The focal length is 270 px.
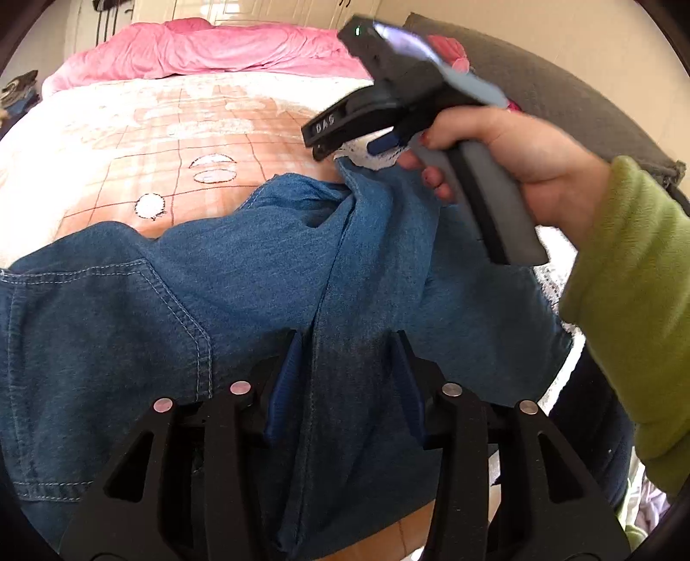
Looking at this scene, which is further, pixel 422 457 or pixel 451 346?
pixel 451 346

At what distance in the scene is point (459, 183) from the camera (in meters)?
0.145

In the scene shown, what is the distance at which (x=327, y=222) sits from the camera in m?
0.150

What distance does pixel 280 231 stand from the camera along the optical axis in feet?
0.449

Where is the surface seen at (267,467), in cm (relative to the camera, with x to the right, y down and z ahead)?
(-2.9, 7.2, 7.7)

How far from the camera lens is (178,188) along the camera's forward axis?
170 mm

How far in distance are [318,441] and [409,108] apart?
172mm

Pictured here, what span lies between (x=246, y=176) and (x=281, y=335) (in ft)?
0.490

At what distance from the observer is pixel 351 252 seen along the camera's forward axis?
0.143 metres

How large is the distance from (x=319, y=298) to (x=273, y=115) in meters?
0.296

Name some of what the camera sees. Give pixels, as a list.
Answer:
- grey cushion (560, 99)

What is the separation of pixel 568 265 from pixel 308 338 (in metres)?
0.363

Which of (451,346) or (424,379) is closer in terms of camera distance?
(424,379)

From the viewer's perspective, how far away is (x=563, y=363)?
157 mm

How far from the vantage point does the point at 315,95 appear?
431mm

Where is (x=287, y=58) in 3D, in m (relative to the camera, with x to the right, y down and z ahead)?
(-0.160, -0.607, 0.550)

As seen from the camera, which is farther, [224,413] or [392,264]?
[392,264]

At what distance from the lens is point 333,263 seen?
137 mm
